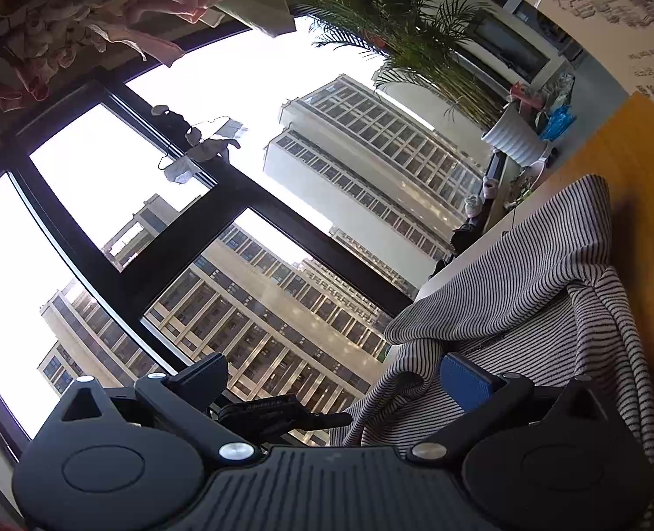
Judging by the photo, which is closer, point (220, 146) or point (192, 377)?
point (192, 377)

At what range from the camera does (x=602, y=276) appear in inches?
6.04

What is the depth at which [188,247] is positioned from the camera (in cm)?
110.7

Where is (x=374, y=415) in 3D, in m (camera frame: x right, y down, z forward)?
(0.051, 0.163, 0.328)

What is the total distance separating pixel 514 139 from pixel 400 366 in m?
1.934

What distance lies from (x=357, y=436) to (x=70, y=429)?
0.332 metres

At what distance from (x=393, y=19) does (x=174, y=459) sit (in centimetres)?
222.0

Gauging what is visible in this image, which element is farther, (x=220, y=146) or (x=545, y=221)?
(x=220, y=146)

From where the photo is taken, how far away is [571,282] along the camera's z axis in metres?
0.187

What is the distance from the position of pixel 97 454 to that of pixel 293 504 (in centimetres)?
3.9

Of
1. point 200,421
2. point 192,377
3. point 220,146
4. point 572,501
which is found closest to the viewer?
point 572,501

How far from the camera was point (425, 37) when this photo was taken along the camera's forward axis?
5.318ft

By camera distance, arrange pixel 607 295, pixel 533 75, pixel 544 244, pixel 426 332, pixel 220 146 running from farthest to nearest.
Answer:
pixel 533 75
pixel 220 146
pixel 426 332
pixel 544 244
pixel 607 295

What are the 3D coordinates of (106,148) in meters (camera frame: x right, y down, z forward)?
(-1.070, -0.577, 1.257)

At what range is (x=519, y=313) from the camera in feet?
0.743

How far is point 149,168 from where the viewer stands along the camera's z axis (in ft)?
4.223

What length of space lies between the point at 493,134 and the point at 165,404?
211.7 centimetres

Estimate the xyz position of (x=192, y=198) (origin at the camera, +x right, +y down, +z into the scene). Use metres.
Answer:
(-0.560, -0.281, 1.272)

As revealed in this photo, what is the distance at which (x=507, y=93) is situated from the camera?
2.885 m

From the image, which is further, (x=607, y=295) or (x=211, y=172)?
(x=211, y=172)

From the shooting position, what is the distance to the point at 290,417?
296 millimetres

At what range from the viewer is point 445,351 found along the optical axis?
1.019ft

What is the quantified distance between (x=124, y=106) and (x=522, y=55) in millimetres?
3769
